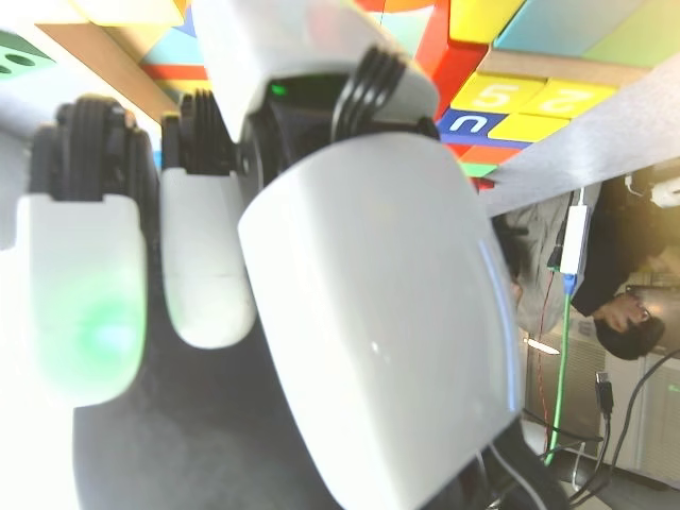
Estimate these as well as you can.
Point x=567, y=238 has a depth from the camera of 46 centimeters.
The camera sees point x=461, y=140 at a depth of 20 centimeters.
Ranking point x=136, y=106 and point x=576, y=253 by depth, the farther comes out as point x=576, y=253.
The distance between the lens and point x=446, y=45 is 11 centimeters.
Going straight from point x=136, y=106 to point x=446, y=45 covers 17 centimeters.
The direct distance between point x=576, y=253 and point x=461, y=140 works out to 36 centimeters.
